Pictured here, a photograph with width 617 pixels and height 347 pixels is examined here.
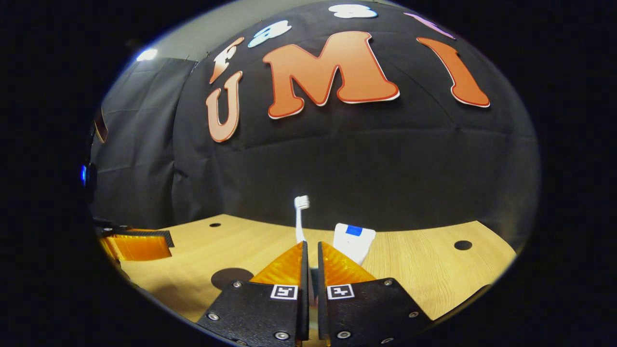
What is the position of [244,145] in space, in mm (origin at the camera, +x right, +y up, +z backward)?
(-206, 114, -447)

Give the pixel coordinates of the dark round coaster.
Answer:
(231, 277)

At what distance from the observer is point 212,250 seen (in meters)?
0.31

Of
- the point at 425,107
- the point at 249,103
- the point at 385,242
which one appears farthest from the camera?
the point at 249,103

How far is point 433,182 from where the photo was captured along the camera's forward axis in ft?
0.88

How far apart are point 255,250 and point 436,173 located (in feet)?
1.58

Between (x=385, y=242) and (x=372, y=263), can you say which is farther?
(x=385, y=242)

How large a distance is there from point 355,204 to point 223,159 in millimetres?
472

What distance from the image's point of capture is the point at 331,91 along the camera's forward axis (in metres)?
0.31

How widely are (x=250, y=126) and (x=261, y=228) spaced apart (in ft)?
1.22

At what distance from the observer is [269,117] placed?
1.271 feet

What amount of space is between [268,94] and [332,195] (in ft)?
1.19

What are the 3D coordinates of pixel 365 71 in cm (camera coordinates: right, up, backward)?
(13.0, 28.2, -26.0)

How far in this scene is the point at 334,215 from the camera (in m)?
0.39

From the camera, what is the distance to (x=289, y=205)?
0.44 metres

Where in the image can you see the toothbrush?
(299, 221)

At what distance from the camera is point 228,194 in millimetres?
535

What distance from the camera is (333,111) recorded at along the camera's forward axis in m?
0.32

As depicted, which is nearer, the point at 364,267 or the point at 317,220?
the point at 364,267
